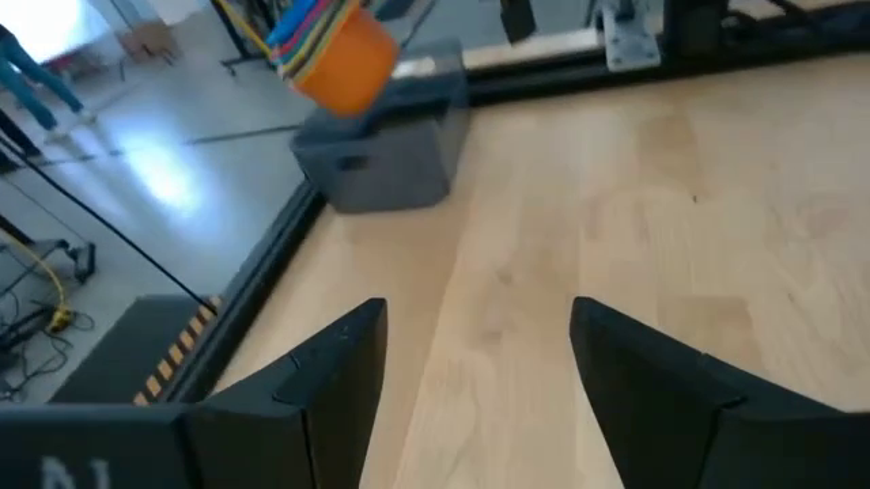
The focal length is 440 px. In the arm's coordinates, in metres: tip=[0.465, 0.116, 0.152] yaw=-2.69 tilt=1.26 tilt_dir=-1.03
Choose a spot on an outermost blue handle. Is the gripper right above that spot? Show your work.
Outermost blue handle: pixel (286, 29)
Spot straight below the gripper: below the picture
Gap right in the picture ≈ -0.112 m
Gap up in the picture ≈ 0.272 m
Picture right, in the arm's axes = (cos(yaw), sin(yaw)) = (cos(-2.69), sin(-2.69)) = (-0.900, -0.436)
Picture up, in the arm's axes = (-sin(yaw), cos(yaw)) = (0.436, -0.900)
Move = gap right × picture right + gap up × picture up = -0.112 × (-0.900, -0.436) + 0.272 × (0.436, -0.900) = (0.219, -0.196) m
New position = tip + move = (0.465, 0.116) + (0.219, -0.196) = (0.684, -0.080) m
Length of the move = √(0.219² + (-0.196)²) = 0.294 m
Lined up (within 0.02 m)? 0.294 ≥ 0.02, so no
